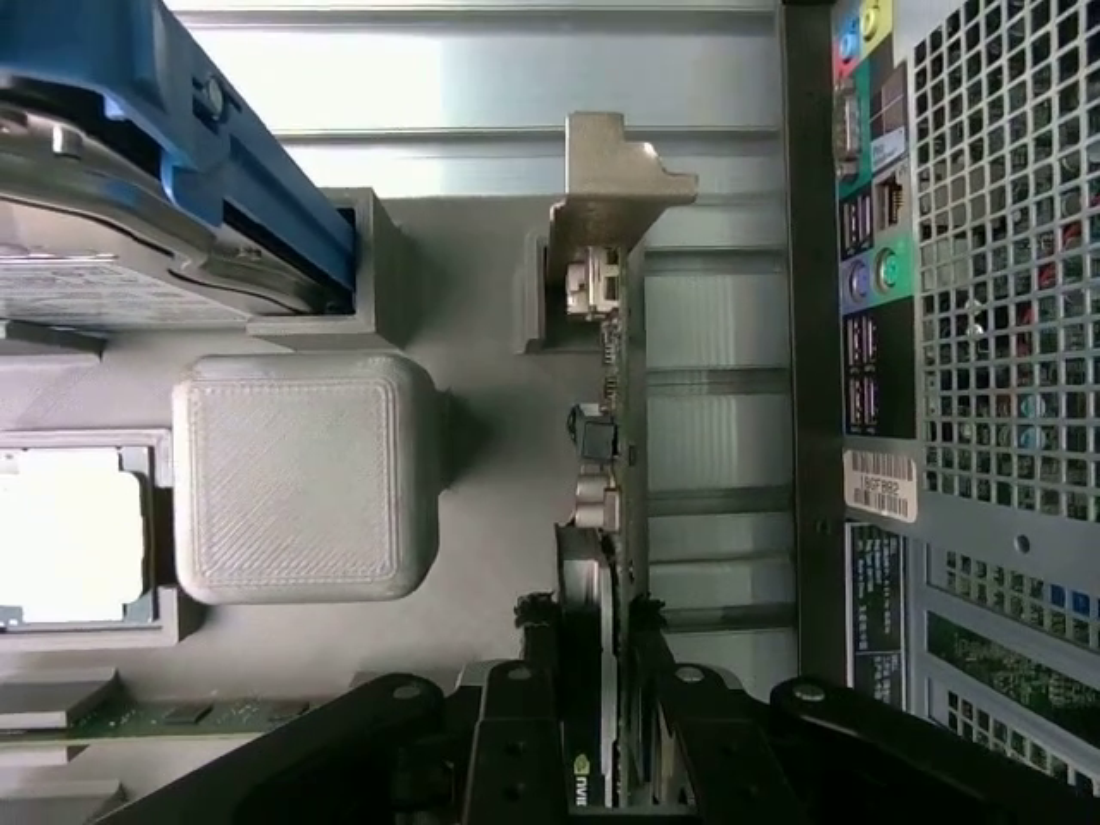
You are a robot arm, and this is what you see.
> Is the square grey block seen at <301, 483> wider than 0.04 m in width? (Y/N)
N
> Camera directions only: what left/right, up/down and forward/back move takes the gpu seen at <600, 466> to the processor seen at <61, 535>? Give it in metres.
0.153 m to the left, then 0.023 m down, then 0.039 m forward
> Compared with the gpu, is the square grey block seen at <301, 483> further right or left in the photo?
Left
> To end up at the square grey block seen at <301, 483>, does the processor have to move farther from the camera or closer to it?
Closer
